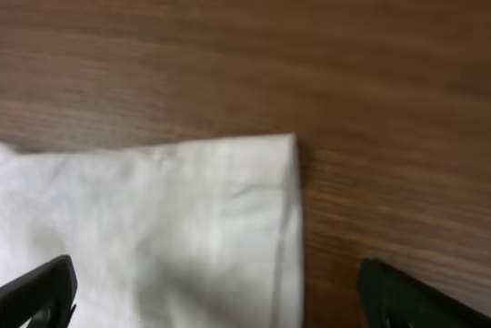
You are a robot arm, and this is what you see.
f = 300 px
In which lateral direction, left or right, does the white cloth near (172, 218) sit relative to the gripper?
Left
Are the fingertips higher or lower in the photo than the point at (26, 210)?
Lower
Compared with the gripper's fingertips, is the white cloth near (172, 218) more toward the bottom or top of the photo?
Top
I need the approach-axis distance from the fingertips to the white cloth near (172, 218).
2.8 centimeters
